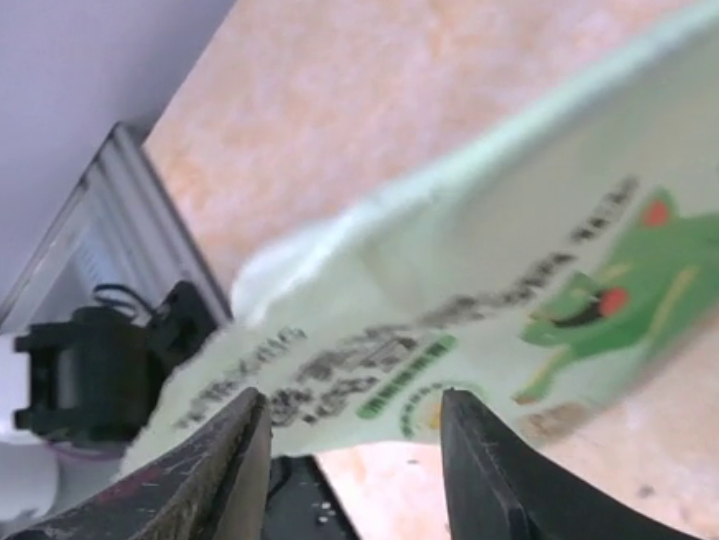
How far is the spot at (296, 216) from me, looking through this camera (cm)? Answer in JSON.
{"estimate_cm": 53.6}
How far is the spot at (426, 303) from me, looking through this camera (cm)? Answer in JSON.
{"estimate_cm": 20.5}
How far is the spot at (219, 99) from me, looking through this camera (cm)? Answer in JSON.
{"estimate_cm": 62.1}
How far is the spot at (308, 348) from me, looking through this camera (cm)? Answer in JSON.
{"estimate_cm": 20.9}
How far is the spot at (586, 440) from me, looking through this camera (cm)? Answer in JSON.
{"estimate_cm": 37.0}
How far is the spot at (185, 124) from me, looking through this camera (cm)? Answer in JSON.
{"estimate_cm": 64.7}
